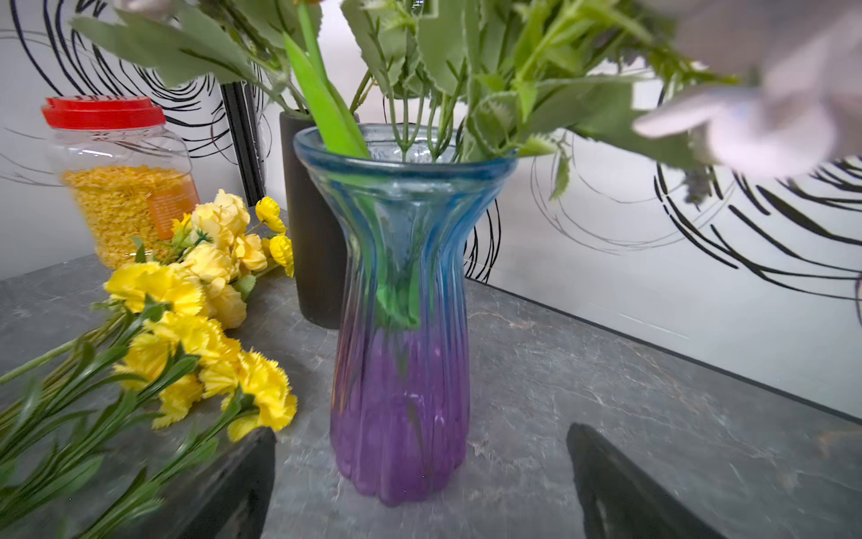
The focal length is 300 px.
- Approach-axis distance from fingertips to the vase @ [400, 304], please. [m] Just the number.
= 0.069
- What's the planar correction from the current tool axis to the vase @ [400, 304]? [m] Just the number. Use signs: + is right and up.
= -0.012, 0.003
